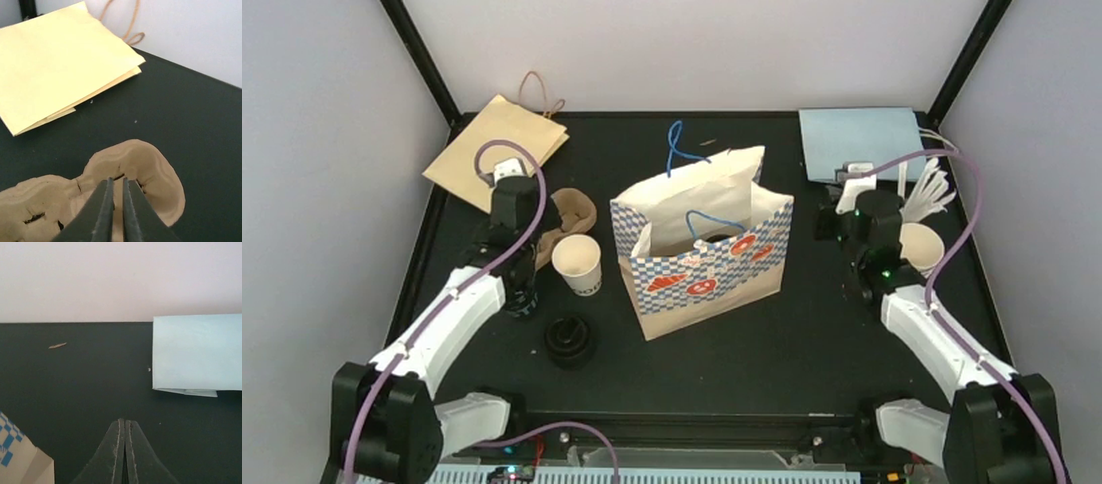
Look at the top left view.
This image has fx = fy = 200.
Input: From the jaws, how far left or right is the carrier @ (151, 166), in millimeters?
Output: 40 millimeters to the right
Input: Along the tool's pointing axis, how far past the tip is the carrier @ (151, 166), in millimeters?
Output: ~125 millimeters
